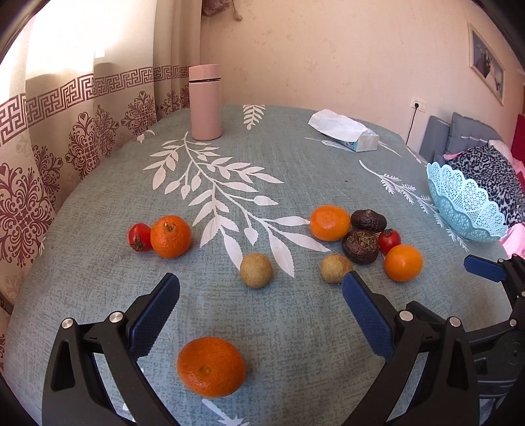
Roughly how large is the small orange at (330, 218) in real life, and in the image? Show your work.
Actual size ≈ 3.6 cm
Endpoints: (330, 205), (330, 241)
Size in the image = 241 − 205 = 36 px
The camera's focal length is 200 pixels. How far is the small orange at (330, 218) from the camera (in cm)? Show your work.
Distance from the camera = focal length × actual size / size in the image = 200 × 3.6 / 36 = 20.0 cm
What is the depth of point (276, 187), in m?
0.267
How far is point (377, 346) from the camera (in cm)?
6.1
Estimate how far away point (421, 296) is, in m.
0.142
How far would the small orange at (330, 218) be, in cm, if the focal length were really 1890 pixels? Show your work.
Distance from the camera = focal length × actual size / size in the image = 1890 × 3.6 / 36 = 189.0 cm
